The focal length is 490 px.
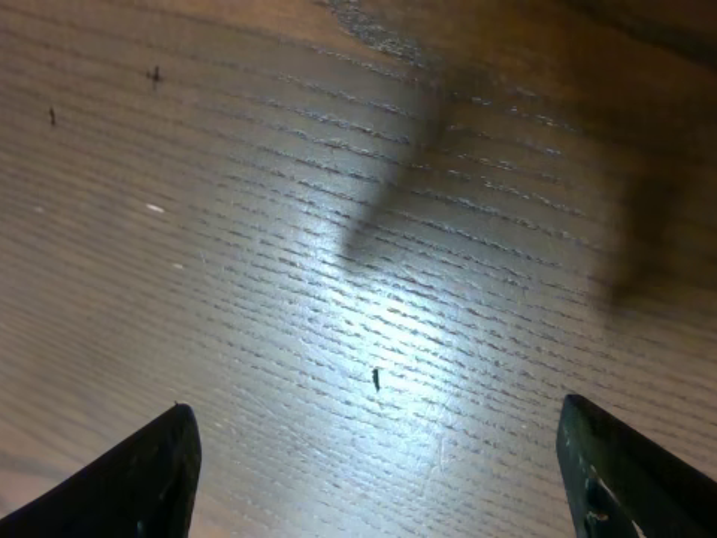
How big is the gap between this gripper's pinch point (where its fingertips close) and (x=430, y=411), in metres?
0.045

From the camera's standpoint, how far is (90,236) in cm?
14.9

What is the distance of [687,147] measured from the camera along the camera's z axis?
0.092m

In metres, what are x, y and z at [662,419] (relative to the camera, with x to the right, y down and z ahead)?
(0.074, 0.036, 0.115)

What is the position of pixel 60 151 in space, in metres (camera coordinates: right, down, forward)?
(-0.085, -0.034, 0.139)

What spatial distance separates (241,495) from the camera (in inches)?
6.93

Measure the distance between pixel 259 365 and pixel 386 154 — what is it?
76mm

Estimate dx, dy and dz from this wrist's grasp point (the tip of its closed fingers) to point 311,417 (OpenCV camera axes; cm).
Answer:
(-1.6, 1.1, 5.5)

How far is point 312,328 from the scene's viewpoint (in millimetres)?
137

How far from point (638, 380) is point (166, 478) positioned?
0.342 feet

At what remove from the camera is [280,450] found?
0.160 meters

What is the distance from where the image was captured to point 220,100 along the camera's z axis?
0.388ft

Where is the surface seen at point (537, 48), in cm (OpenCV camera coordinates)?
(3.5, -4.3, 9.4)

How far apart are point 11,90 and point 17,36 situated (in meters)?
0.015

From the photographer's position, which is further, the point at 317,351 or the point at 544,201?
the point at 317,351

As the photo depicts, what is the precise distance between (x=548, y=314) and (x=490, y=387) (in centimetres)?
2.6

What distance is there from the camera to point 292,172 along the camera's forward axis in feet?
0.394

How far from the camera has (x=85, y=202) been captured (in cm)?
14.4

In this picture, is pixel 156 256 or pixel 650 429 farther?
pixel 156 256

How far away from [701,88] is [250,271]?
111 mm

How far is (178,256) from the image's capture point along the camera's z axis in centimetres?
14.1

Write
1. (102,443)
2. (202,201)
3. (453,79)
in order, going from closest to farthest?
(453,79) → (202,201) → (102,443)

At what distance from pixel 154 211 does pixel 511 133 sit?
3.84 inches

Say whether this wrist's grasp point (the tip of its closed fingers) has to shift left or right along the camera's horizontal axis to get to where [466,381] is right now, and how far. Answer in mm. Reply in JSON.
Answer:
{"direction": "right", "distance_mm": 27}

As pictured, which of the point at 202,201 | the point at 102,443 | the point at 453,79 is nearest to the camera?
the point at 453,79

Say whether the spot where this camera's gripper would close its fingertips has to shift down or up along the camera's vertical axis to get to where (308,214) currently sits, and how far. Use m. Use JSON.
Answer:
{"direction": "up", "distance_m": 0.048}

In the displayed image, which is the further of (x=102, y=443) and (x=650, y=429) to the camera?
(x=102, y=443)
